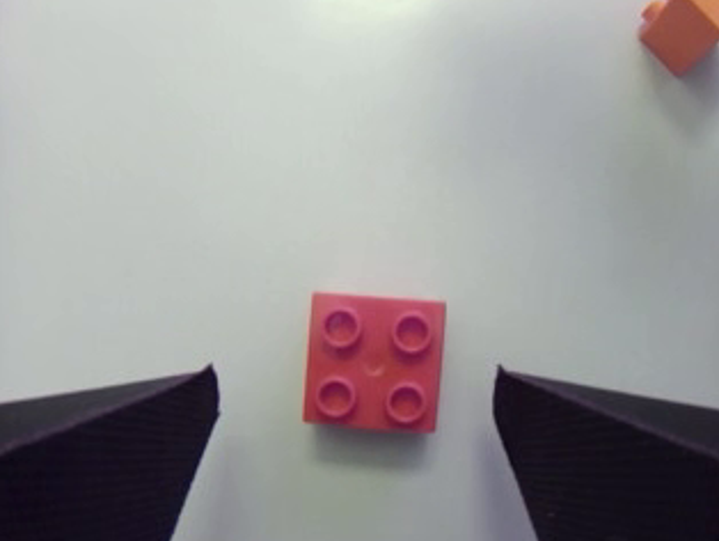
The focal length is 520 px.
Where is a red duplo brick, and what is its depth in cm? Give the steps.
Location: (376, 361)
Edge pixels: (368, 429), (379, 296)
Size in the image = √((379 - 368)² + (429 - 296)²) = 133 px
True size ≈ 3.1 cm
Distance from the camera = focal length × true size / size in the image = 520 × 3.1 / 133 = 12.1 cm
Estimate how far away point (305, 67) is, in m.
0.149
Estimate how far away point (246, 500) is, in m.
0.133
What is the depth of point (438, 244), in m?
0.139
